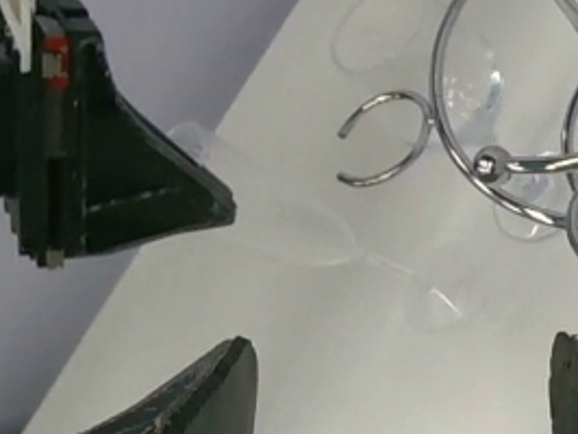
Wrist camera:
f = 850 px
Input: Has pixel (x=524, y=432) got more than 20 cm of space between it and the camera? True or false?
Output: True
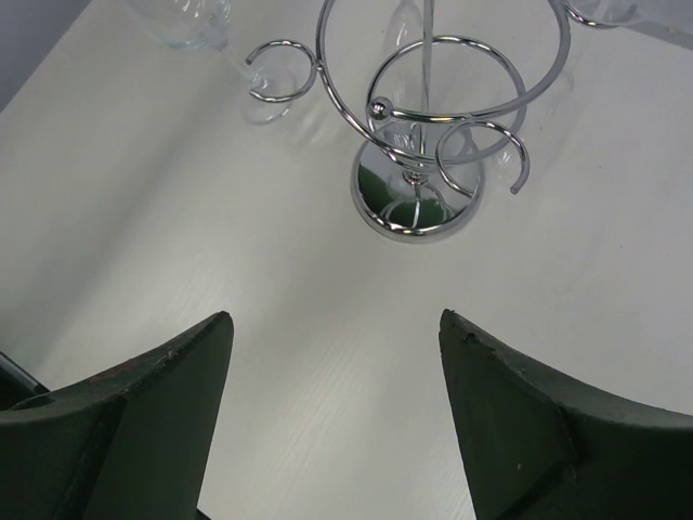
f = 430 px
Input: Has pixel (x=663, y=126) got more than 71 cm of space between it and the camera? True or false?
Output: False
